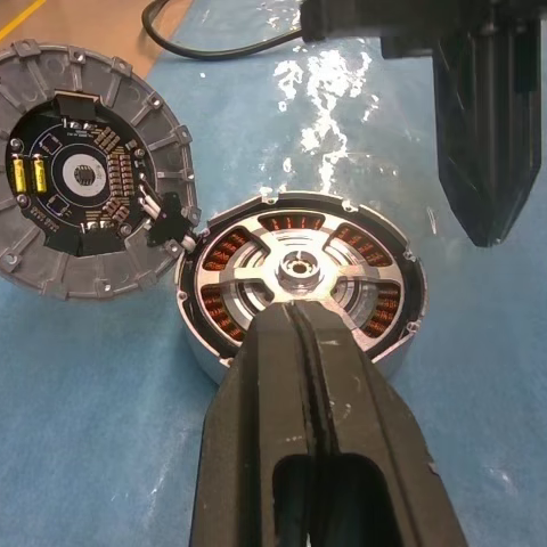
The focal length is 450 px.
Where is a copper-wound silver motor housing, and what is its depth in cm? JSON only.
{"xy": [295, 245], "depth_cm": 17.8}
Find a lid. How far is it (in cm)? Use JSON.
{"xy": [67, 164], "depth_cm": 16.1}
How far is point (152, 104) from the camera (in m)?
0.174
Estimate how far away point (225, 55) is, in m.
0.370
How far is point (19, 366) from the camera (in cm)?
18.1
